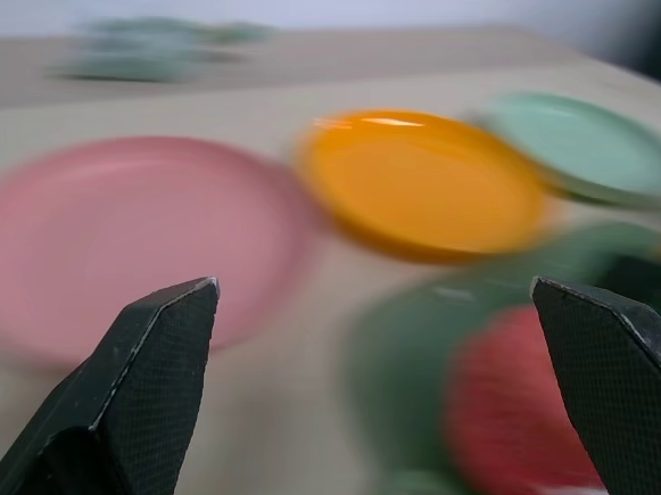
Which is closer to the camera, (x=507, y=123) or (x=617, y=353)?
(x=617, y=353)

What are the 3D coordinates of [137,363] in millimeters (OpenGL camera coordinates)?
(-28, -17, -64)

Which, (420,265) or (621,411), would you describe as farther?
(420,265)

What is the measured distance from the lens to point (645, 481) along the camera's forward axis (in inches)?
2.53

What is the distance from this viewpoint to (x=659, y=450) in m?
0.062

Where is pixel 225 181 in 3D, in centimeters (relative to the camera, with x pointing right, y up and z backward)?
(-7.4, 4.7, -31.9)

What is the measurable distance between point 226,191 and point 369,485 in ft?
0.683

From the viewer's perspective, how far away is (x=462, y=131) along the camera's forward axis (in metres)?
0.414

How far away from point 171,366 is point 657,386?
74mm

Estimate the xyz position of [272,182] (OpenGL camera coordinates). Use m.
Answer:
(-0.041, 0.045, -0.316)

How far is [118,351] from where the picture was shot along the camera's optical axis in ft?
0.213

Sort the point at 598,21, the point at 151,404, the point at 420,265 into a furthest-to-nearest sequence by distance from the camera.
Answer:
the point at 598,21, the point at 420,265, the point at 151,404

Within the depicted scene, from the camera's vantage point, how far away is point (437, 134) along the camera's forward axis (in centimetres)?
41.5

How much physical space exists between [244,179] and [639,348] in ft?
0.938

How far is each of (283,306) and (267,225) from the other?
6.5 cm

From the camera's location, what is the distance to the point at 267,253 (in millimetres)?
270

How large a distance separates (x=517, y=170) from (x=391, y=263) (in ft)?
0.562

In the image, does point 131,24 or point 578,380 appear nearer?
point 578,380

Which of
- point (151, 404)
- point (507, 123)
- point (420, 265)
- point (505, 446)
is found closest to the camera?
point (151, 404)

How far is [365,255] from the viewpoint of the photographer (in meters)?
0.287

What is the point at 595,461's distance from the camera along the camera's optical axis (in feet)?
0.253

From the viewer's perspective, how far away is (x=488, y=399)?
0.512 ft

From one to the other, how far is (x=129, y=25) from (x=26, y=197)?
35.3 cm
